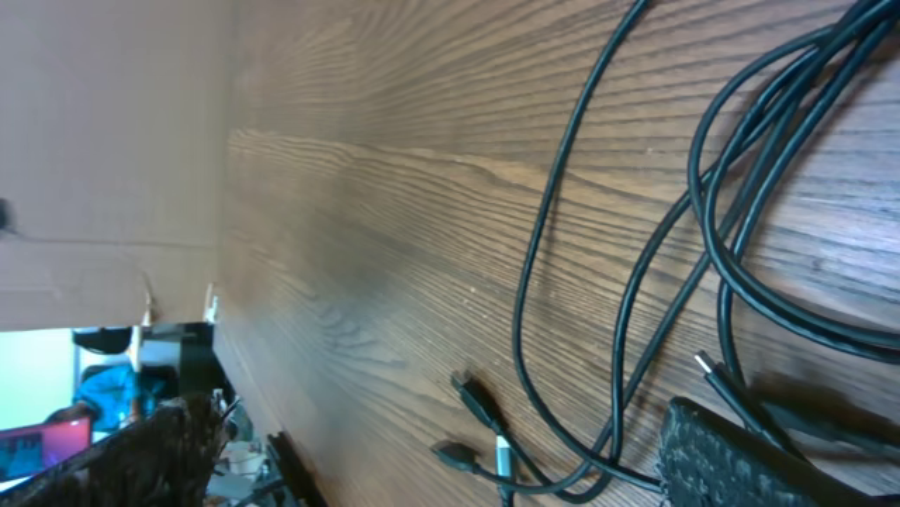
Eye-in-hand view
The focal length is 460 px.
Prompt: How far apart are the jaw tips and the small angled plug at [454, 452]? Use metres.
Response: 0.225

